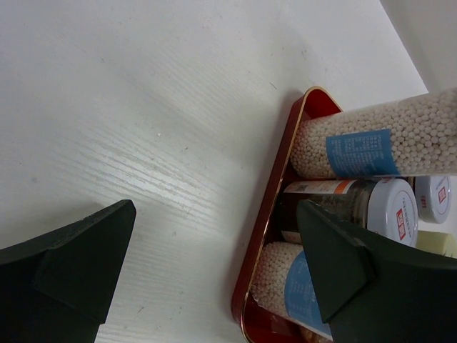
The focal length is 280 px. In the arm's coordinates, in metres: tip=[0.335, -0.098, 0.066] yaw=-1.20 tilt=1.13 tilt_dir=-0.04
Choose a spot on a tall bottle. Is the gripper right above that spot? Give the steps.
Tall bottle: pixel (371, 143)
Where the gripper would land: (166, 206)
Gap right in the picture ≈ 0.117 m
Gap up in the picture ≈ 0.046 m
Picture right, in the arm's axes = (cos(yaw), sin(yaw)) = (cos(-1.20), sin(-1.20)) = (0.362, -0.932)
Picture up, in the arm's axes = (-sin(yaw), cos(yaw)) = (0.932, 0.362)
Move = gap right * picture right + gap up * picture up = 0.117 * (0.362, -0.932) + 0.046 * (0.932, 0.362) = (0.085, -0.092) m
New position = tip + move = (0.335, -0.098) + (0.085, -0.092) = (0.420, -0.190) m
Distance to move = sqrt(0.085^2 + (-0.092)^2) = 0.125 m
Lined up (within 0.02 m)? 0.125 >= 0.02, so no
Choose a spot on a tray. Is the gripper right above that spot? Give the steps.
Tray: pixel (275, 207)
Where the gripper would land: (166, 206)
Gap right in the picture ≈ 0.102 m
Gap up in the picture ≈ -0.002 m
Picture right, in the arm's axes = (cos(yaw), sin(yaw)) = (cos(-1.20), sin(-1.20)) = (0.362, -0.932)
Picture up, in the arm's axes = (-sin(yaw), cos(yaw)) = (0.932, 0.362)
Move = gap right * picture right + gap up * picture up = 0.102 * (0.362, -0.932) + (-0.002) * (0.932, 0.362) = (0.035, -0.096) m
New position = tip + move = (0.335, -0.098) + (0.035, -0.096) = (0.370, -0.194) m
Distance to move = sqrt(0.035^2 + (-0.096)^2) = 0.102 m
Lined up (within 0.02 m)? 0.102 >= 0.02, so no
